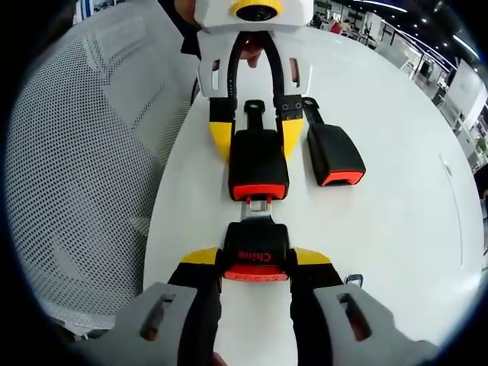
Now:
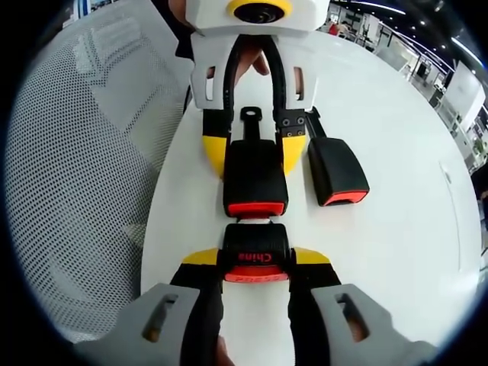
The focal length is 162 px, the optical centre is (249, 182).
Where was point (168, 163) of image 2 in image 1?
[176, 151]
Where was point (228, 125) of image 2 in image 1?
[232, 112]
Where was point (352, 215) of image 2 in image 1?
[350, 197]
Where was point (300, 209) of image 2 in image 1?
[300, 190]
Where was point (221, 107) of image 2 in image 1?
[226, 95]
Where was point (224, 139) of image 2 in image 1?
[229, 124]
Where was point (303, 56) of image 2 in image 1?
[297, 48]
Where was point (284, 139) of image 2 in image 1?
[283, 122]
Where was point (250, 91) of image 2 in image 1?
[253, 86]
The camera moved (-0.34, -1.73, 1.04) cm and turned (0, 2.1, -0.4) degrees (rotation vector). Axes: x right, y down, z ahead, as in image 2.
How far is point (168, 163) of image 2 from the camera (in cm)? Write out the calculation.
Same point in image 1: (176, 151)
Lens distortion: too large to triangulate
Depth ≈ 16.8 cm
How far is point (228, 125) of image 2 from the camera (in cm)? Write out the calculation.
Same point in image 1: (232, 112)
Lens distortion: too large to triangulate
Depth ≈ 11.8 cm
